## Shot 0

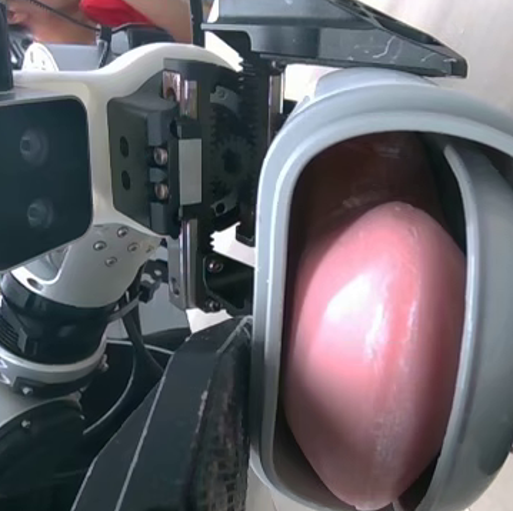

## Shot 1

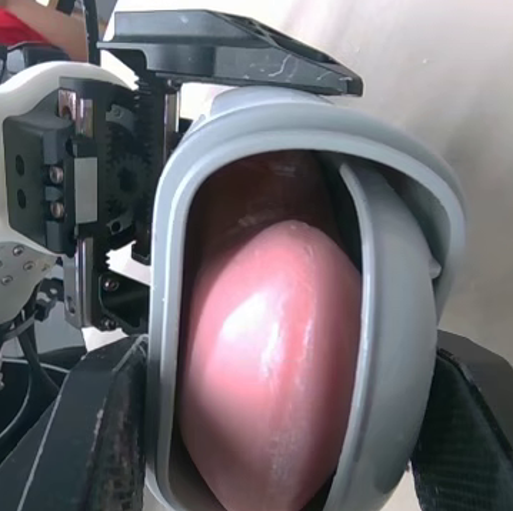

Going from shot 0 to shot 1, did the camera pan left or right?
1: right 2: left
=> 1
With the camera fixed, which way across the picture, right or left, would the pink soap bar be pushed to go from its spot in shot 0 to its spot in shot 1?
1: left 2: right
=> 1
